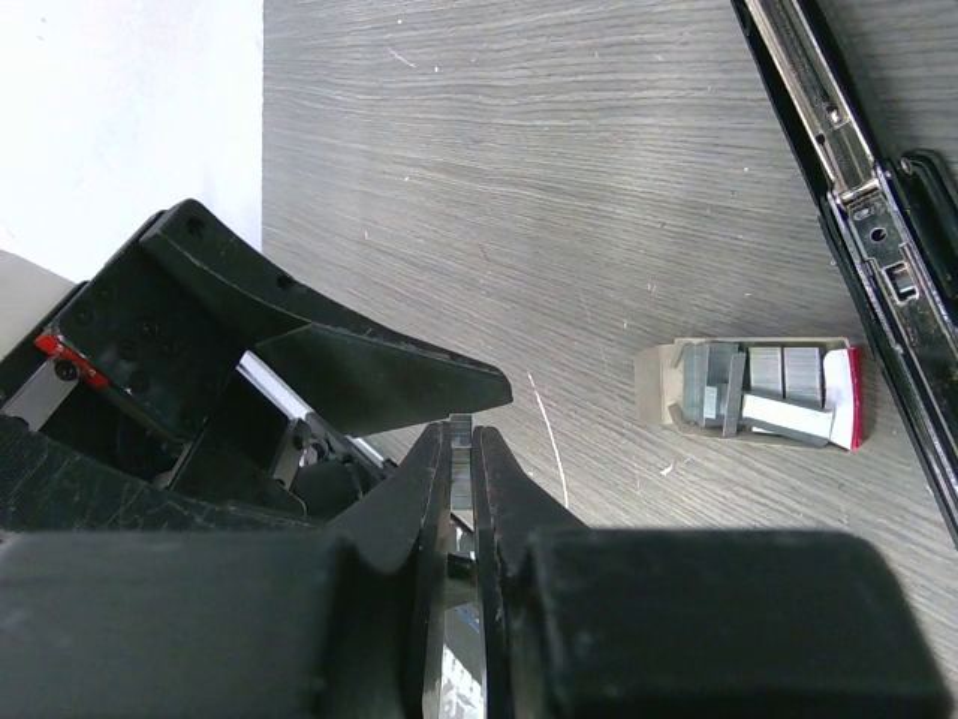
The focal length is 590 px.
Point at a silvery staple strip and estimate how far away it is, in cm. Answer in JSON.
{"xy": [803, 360], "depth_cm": 21.6}
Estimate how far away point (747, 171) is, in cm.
22.9
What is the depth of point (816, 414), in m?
0.21
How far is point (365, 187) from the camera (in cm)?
45.1
